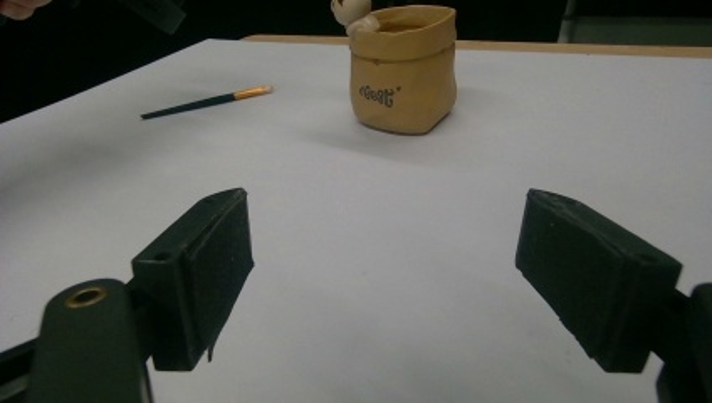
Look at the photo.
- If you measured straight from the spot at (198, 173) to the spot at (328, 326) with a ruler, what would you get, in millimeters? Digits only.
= 185
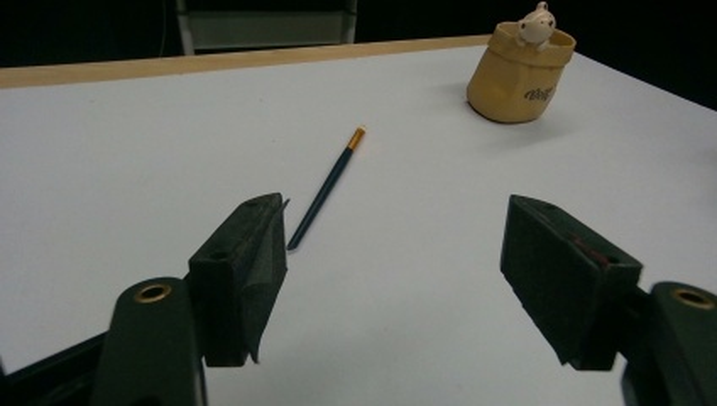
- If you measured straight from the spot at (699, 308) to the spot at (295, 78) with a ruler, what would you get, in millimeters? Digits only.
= 379
